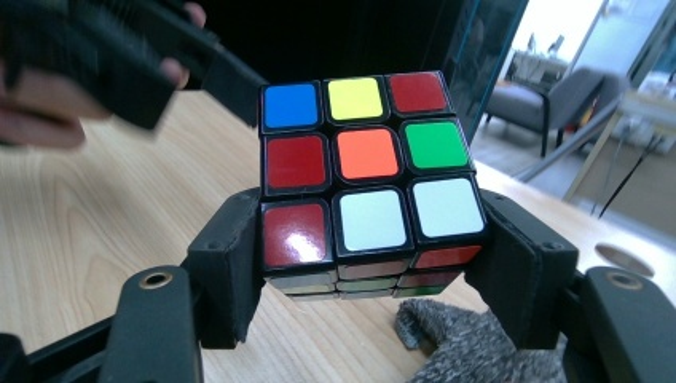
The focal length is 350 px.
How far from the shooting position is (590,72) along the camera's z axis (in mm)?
2919

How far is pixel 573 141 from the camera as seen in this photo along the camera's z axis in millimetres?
1516

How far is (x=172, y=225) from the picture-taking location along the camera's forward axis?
9.84 inches

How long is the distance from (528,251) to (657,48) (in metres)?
4.698

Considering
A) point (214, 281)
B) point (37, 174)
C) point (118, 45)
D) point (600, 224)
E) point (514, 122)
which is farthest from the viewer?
point (514, 122)

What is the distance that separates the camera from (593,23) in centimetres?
357.3

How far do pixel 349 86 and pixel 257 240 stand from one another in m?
0.050

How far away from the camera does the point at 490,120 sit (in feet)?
12.128

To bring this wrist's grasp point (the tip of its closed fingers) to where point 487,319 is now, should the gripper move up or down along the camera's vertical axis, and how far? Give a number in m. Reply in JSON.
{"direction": "down", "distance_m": 0.058}

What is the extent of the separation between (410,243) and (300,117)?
0.044 meters

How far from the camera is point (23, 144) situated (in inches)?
6.80

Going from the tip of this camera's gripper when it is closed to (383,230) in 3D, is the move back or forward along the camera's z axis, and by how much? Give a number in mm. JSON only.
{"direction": "back", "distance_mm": 33}

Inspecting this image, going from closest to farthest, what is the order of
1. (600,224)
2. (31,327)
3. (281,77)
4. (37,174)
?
(31,327), (37,174), (600,224), (281,77)

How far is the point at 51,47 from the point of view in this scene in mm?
114

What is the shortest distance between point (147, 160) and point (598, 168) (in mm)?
1548

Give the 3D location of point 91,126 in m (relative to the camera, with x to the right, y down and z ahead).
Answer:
(-0.256, -0.069, 0.360)

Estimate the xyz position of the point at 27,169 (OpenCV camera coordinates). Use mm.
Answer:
(-245, -18, 273)

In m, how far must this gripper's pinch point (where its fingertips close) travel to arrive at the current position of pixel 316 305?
0.119

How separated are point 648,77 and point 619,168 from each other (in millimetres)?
3088

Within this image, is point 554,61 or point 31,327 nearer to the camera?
point 31,327

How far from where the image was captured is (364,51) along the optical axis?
1460mm

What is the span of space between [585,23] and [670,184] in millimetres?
3352

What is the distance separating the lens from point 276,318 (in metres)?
0.198

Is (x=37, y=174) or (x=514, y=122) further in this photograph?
(x=514, y=122)

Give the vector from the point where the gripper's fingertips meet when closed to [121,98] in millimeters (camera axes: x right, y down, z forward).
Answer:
(-80, -39, 1)

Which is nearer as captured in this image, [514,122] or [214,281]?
[214,281]

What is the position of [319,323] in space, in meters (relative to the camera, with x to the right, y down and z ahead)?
(-0.010, 0.076, 0.201)
